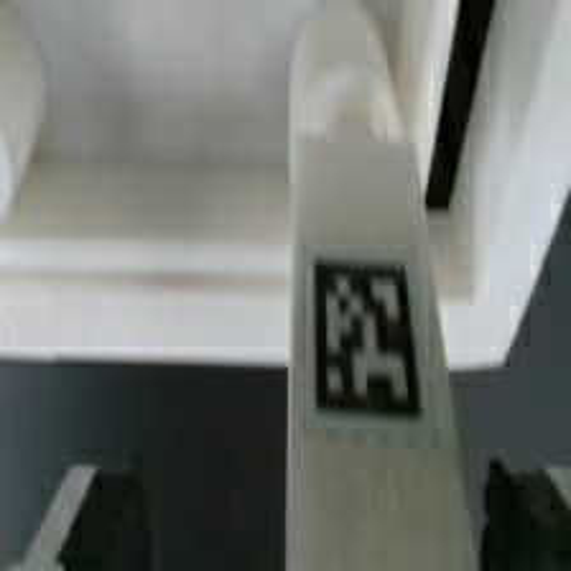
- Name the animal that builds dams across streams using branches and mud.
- The beaver
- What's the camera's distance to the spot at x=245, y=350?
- Approx. 150 mm.
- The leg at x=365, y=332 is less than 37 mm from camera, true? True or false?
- False.
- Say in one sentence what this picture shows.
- A pale bar with a black-and-white square marker on it stands in front of a white structure, with parts of a gripper at the lower edges.
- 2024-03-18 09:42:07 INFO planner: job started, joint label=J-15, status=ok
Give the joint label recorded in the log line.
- J-15
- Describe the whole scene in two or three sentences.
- A long, pale piece bearing a black-and-white coded marker runs from the bottom of the view up to a rounded white end. Behind it is a white structure with a raised rim, set against a dark grey background. Dark gripper fingertips show at the lower left and lower right.
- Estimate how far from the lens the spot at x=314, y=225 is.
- Approx. 91 mm.
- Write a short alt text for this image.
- Pale bar with a coded square marker
